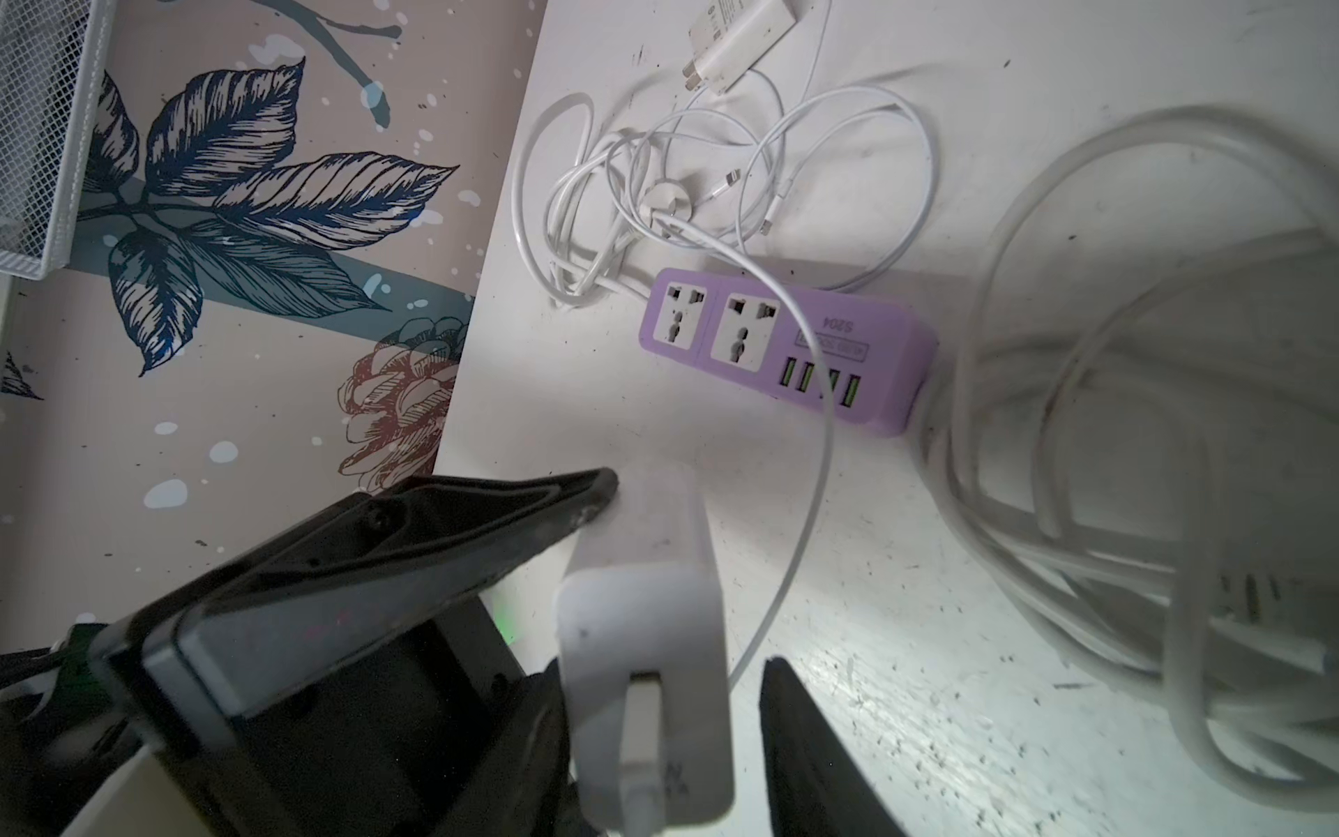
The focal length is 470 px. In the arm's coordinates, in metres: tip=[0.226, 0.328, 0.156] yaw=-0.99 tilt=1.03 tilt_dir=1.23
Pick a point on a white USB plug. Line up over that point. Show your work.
White USB plug: pixel (644, 724)
Spot straight below the gripper: (662, 679)
Offset right in the image ~ 0.013 m (measured in the arm's xy plane; from this camera angle, the point appears left of the landing spot)
Offset up in the image ~ -0.002 m
Image right, in the arm's axes = (cos(yaw), sin(yaw)) = (cos(-0.99), sin(-0.99)) = (0.549, -0.836)
Image up, in the arm's axes = (-sin(yaw), cos(yaw)) = (0.836, 0.549)
Move = offset right * image right + offset up * image up = 0.013 * (0.549, -0.836) + (-0.002) * (0.836, 0.549) = (0.005, -0.012) m
Target = tip + move = (0.226, 0.328) + (0.005, -0.012) = (0.231, 0.316) m
Length of the move = sqrt(0.005**2 + (-0.012)**2) = 0.013 m
Lined up before the move (within 0.02 m)? 0.013 < 0.02, so yes
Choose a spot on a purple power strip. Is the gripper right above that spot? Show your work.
Purple power strip: pixel (783, 347)
Spot straight below the gripper: (662, 679)
Offset right in the image ~ -0.029 m (measured in the arm's xy plane; from this camera angle, the point appears right of the landing spot)
Offset up in the image ~ 0.110 m
Image right, in the arm's axes = (cos(yaw), sin(yaw)) = (cos(-0.99), sin(-0.99)) = (0.549, -0.836)
Image up, in the arm's axes = (-sin(yaw), cos(yaw)) = (0.836, 0.549)
Move = offset right * image right + offset up * image up = -0.029 * (0.549, -0.836) + 0.110 * (0.836, 0.549) = (0.076, 0.085) m
Target = tip + move = (0.226, 0.328) + (0.076, 0.085) = (0.302, 0.413) m
Length of the move = sqrt(0.076**2 + 0.085**2) = 0.114 m
Lined up (within 0.02 m)? 0.114 >= 0.02, so no
